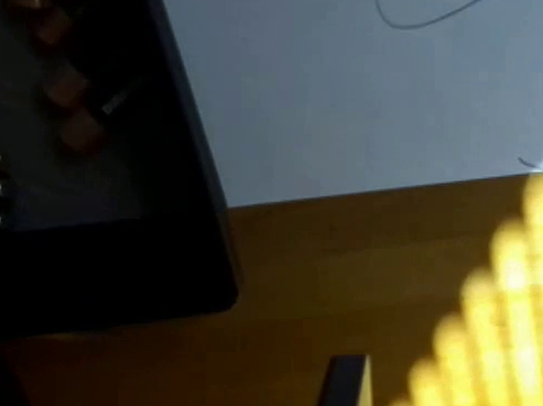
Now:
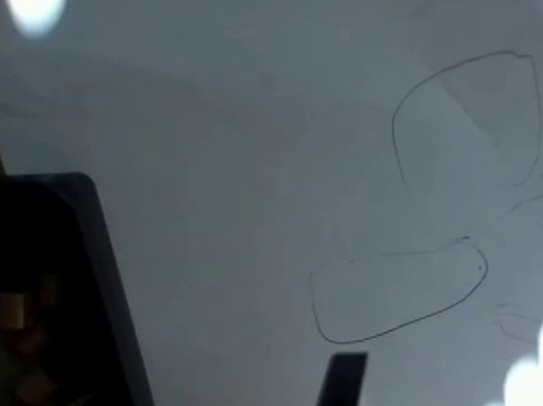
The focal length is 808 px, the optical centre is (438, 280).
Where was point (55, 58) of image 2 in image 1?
out of view
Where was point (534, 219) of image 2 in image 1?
out of view
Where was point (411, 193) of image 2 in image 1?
out of view
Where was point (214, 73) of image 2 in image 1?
out of view
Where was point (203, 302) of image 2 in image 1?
out of view
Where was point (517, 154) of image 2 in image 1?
out of view
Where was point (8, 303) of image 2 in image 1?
out of view
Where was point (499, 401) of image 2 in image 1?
out of view
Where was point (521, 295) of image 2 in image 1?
out of view
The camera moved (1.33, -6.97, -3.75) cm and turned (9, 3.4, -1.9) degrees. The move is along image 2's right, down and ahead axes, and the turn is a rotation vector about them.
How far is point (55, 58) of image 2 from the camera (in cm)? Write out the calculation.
Match in image 1: out of view, so can't triangulate
Depth ≈ 27.2 cm
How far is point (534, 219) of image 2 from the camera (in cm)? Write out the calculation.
Match in image 1: out of view, so can't triangulate
Depth ≈ 30.7 cm
